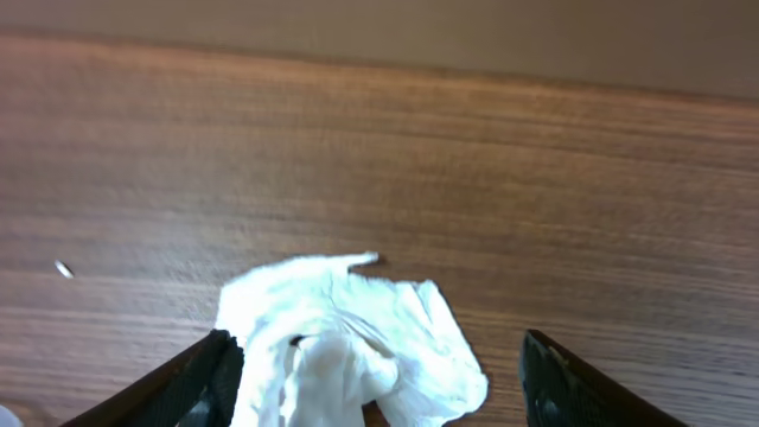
Operator: Estimate how far the crumpled white paper near column 355, row 338 sits to the left or right of the gripper tips. Answer in a sentence.
Robot: The arm's lateral step to align the jaws with the crumpled white paper near column 355, row 338 is 0.8cm to the left.
Operator: Teleop check — nudging the hand 8cm forward, would it still be short of the crumpled white paper near column 355, row 338? True or false?
Robot: false
